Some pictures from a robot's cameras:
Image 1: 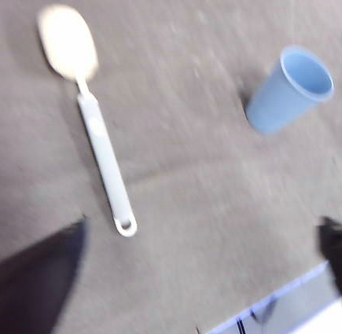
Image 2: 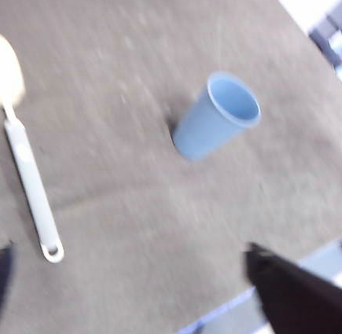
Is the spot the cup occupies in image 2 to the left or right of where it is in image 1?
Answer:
left
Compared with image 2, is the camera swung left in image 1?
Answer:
yes
